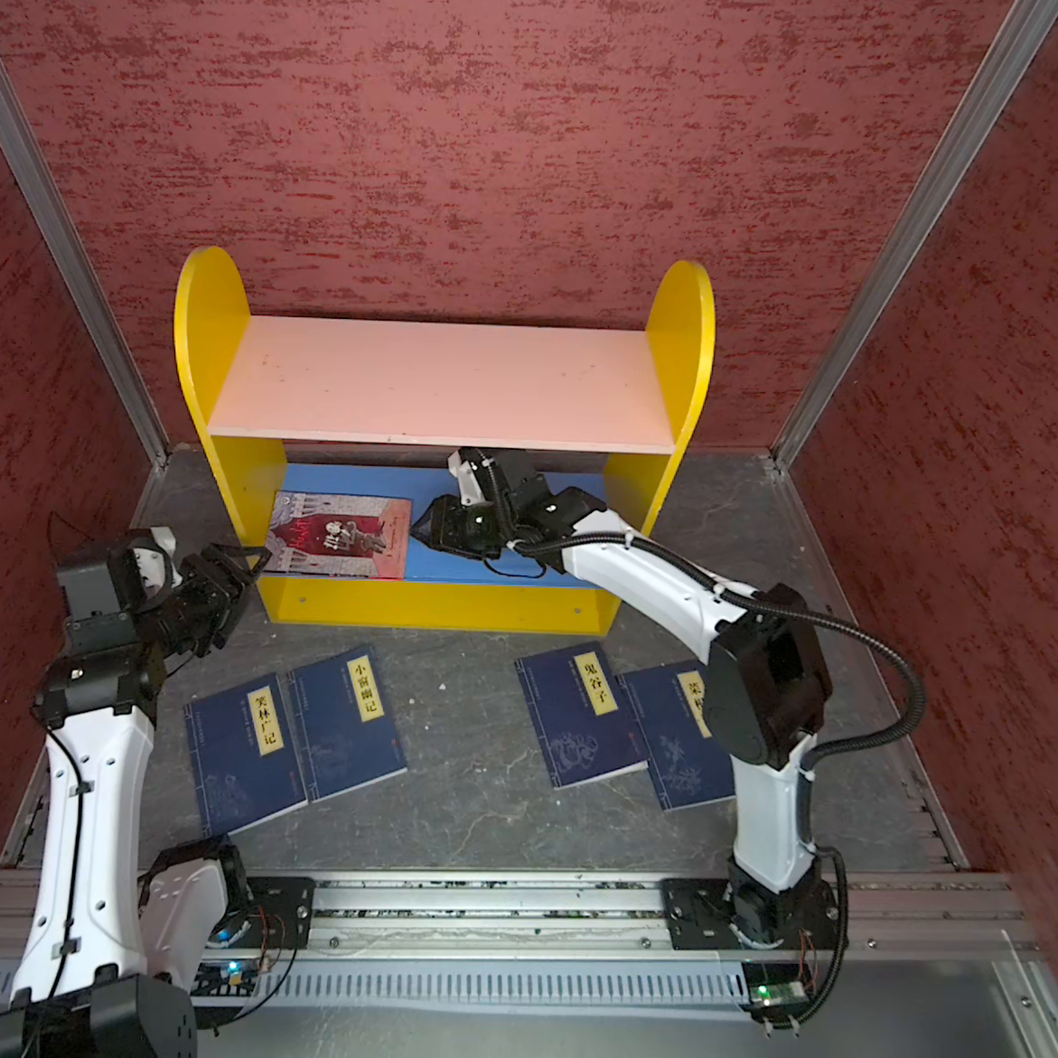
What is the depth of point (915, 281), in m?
0.939
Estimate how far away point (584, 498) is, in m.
0.676
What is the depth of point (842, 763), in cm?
87.5
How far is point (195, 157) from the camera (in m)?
0.857
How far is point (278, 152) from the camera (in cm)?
84.9
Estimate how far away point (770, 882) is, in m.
0.636
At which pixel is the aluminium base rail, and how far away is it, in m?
(938, 922), 0.769 m
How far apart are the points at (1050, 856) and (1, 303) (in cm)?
140.0
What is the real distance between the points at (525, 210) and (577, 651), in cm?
63.3
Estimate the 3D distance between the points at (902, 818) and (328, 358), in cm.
92.0
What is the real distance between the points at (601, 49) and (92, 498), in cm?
95.5
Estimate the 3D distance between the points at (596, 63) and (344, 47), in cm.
29.5
